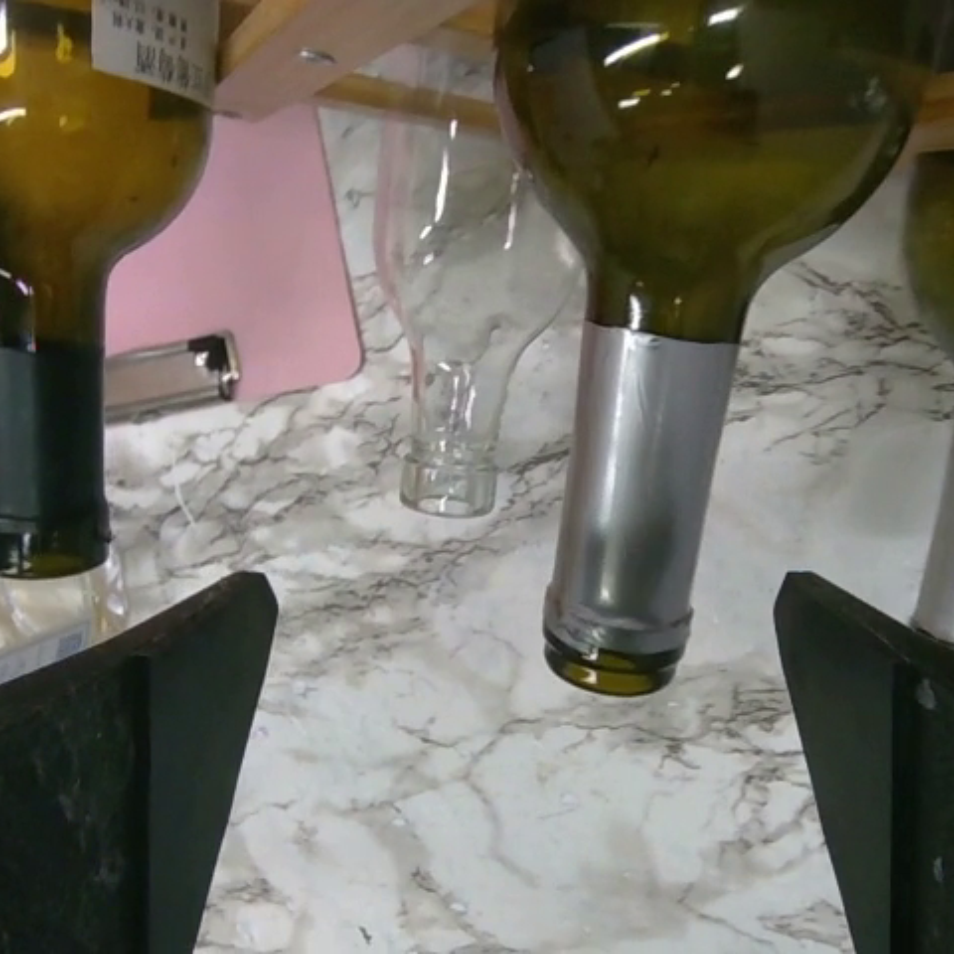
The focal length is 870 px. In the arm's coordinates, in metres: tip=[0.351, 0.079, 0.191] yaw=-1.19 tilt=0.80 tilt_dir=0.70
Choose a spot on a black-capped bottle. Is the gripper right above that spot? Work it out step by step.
Black-capped bottle: at (38, 398)
Where the gripper would land: (555, 572)
Gap right in the picture ≈ -0.128 m
Gap up in the picture ≈ 0.033 m
Picture right, in the arm's axes = (cos(yaw), sin(yaw)) = (cos(-1.19), sin(-1.19)) = (0.372, -0.928)
Picture up, in the arm's axes = (-sin(yaw), cos(yaw)) = (0.928, 0.372)
Move = gap right * picture right + gap up * picture up = -0.128 * (0.372, -0.928) + 0.033 * (0.928, 0.372) = (-0.017, 0.131) m
Target = tip + move = (0.351, 0.079) + (-0.017, 0.131) = (0.334, 0.210) m
Distance to move = sqrt((-0.017)^2 + 0.131^2) = 0.132 m
Lined up (within 0.02 m)? 0.132 >= 0.02, so no
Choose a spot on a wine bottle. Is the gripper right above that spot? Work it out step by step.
Wine bottle: at (635, 497)
Where the gripper would land: (555, 572)
Gap right in the picture ≈ 0.016 m
Gap up in the picture ≈ 0.015 m
Picture right, in the arm's axes = (cos(yaw), sin(yaw)) = (cos(-1.19), sin(-1.19)) = (0.372, -0.928)
Picture up, in the arm's axes = (-sin(yaw), cos(yaw)) = (0.928, 0.372)
Move = gap right * picture right + gap up * picture up = 0.016 * (0.372, -0.928) + 0.015 * (0.928, 0.372) = (0.020, -0.009) m
Target = tip + move = (0.351, 0.079) + (0.020, -0.009) = (0.371, 0.070) m
Distance to move = sqrt(0.020^2 + (-0.009)^2) = 0.022 m
Lined up (within 0.02 m)? 0.022 >= 0.02, so no
